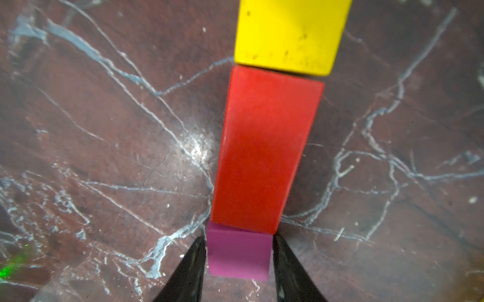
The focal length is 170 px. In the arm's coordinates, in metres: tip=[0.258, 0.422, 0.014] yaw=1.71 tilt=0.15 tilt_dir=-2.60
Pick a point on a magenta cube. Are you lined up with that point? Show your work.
Magenta cube: pixel (238, 255)
Where the gripper would land: (239, 245)
Offset right in the picture ≈ 0.001 m
Offset up in the picture ≈ 0.008 m (as if seen from straight overhead; perspective puts the point's pixel below the landing spot)
Picture right, in the arm's axes = (cos(yaw), sin(yaw)) = (cos(1.71), sin(1.71)) = (-0.139, 0.990)
Picture up, in the arm's axes = (-sin(yaw), cos(yaw)) = (-0.990, -0.139)
Move = offset right × picture right + offset up × picture up = 0.001 × (-0.139, 0.990) + 0.008 × (-0.990, -0.139) = (-0.008, 0.000) m
Goal = tip + move = (0.258, 0.422) + (-0.008, 0.000) = (0.250, 0.422) m
Distance to move = √((-0.008)² + 0.000²) = 0.008 m
Lined up (within 0.02 m)? 0.008 < 0.02, so yes
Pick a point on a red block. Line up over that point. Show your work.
Red block: pixel (264, 151)
Where the gripper would land: (239, 245)
Offset right in the picture ≈ 0.010 m
Offset up in the picture ≈ 0.058 m
Picture right, in the arm's axes = (cos(yaw), sin(yaw)) = (cos(1.71), sin(1.71)) = (-0.139, 0.990)
Picture up, in the arm's axes = (-sin(yaw), cos(yaw)) = (-0.990, -0.139)
Move = offset right × picture right + offset up × picture up = 0.010 × (-0.139, 0.990) + 0.058 × (-0.990, -0.139) = (-0.059, 0.002) m
Goal = tip + move = (0.258, 0.422) + (-0.059, 0.002) = (0.199, 0.424) m
Distance to move = √((-0.059)² + 0.002²) = 0.059 m
Lined up before the move (within 0.02 m)? 0.059 ≥ 0.02, so no
